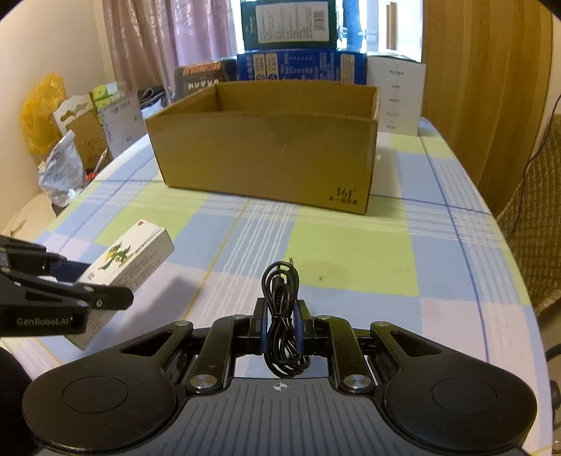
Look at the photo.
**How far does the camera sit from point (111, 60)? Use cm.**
It's about 123.4 cm away.

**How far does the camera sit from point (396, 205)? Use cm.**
It's about 34.1 cm away.

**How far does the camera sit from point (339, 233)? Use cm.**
It's about 31.0 cm away.

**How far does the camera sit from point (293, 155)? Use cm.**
It's about 30.1 cm away.

